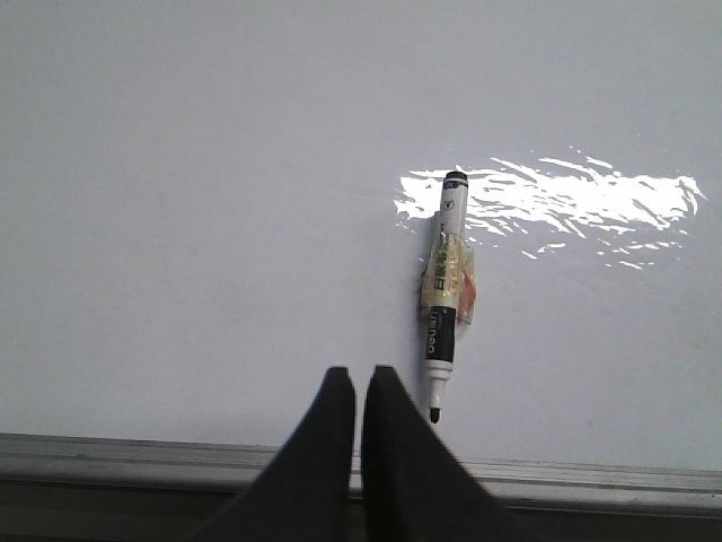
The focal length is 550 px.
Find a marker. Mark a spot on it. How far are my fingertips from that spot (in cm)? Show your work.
Where the fingertips would meet: at (359, 406), depth ≈ 11.6 cm
Marker: at (447, 253), depth ≈ 29.8 cm
Ahead = object depth - fingertip depth = 29.8 - 11.6 = 18.2 cm
Right of the fingertips ≈ 4.6 cm
Down from the fingertips ≈ -3.0 cm
Distance = sqrt(ahead^2 + right^2 + down^2) = sqrt(18.2^2 + 4.6^2 + (-3.0)^2) = 19.0 cm
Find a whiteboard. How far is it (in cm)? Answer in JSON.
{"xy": [221, 168], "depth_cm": 34.3}
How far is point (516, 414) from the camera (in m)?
0.296
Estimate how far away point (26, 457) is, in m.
0.275
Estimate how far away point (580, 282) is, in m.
0.324
